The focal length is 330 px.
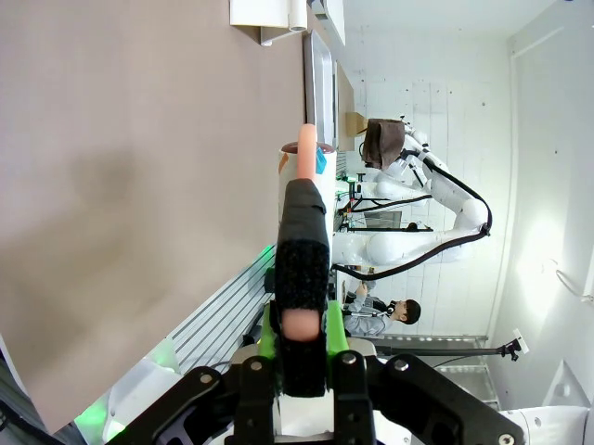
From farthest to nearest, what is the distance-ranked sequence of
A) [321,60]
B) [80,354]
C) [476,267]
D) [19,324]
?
1. [476,267]
2. [321,60]
3. [80,354]
4. [19,324]

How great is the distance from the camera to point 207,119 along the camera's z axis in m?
0.364

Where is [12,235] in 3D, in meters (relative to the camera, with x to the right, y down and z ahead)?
(-0.171, -0.002, 0.144)

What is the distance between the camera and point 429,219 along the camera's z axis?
405.1 cm

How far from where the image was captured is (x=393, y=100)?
3.986 metres

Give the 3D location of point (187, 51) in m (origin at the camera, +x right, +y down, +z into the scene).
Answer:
(-0.123, -0.201, 0.305)

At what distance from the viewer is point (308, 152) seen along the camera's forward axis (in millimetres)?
160

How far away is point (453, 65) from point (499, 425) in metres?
4.659

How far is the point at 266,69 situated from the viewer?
53.3 cm

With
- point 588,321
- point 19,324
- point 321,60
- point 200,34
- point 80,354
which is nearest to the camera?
point 19,324

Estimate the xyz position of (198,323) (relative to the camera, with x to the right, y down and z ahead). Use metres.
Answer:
(-0.204, 0.161, 0.614)

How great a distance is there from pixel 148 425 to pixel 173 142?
11.15 inches

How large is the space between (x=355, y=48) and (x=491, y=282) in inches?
144.37

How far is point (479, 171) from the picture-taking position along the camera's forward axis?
12.804 ft

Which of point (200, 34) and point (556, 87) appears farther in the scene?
point (556, 87)

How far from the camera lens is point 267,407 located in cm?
8.7

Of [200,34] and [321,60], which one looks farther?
[321,60]

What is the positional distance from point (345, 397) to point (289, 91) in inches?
27.20

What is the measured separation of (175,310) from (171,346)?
233mm

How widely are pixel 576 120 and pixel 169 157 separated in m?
3.352

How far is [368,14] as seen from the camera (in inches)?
137.47

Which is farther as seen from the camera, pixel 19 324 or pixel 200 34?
pixel 200 34

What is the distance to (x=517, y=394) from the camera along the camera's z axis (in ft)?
9.484
